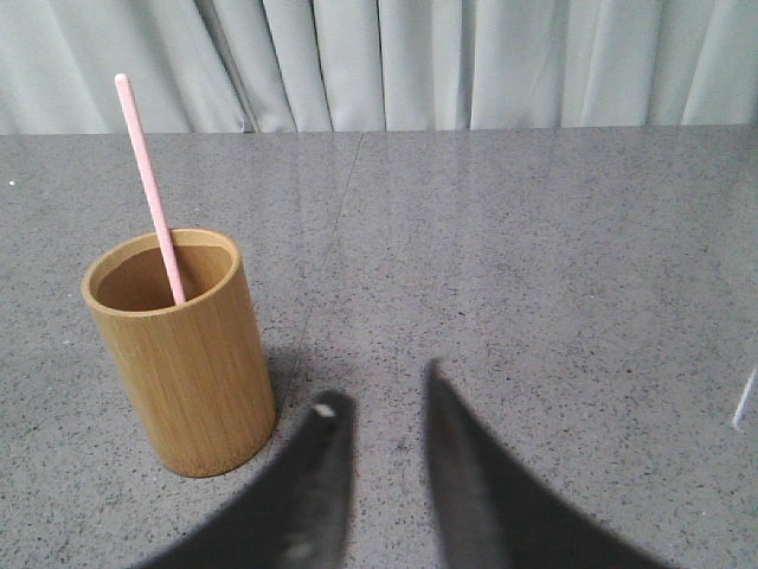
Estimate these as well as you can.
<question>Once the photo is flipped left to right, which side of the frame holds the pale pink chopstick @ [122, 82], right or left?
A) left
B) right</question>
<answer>B</answer>
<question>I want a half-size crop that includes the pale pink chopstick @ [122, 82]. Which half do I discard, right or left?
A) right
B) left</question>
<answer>A</answer>
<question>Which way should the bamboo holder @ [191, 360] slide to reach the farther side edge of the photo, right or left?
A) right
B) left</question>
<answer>A</answer>
